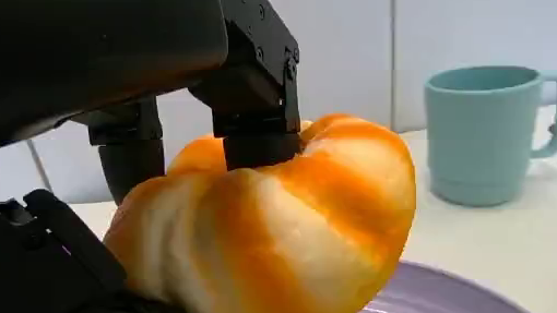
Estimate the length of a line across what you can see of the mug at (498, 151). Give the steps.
True span ≈ 11.9 cm
Edges: (498, 65), (498, 205)
Span in pixels = 205 − 65 = 140 px
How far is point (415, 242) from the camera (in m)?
0.324
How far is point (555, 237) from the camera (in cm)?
30.3
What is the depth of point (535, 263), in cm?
28.2
